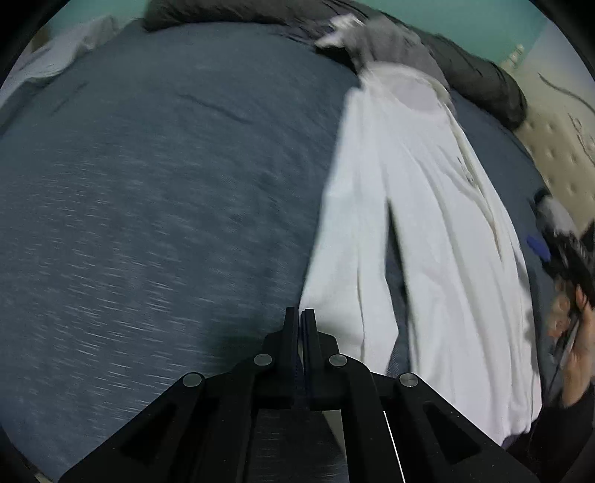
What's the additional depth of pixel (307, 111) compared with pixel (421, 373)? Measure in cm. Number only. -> 11.9
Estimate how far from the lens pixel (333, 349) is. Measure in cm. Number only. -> 8.5
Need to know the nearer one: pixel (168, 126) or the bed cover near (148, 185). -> bed cover near (148, 185)
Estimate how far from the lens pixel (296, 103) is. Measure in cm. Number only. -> 26.6
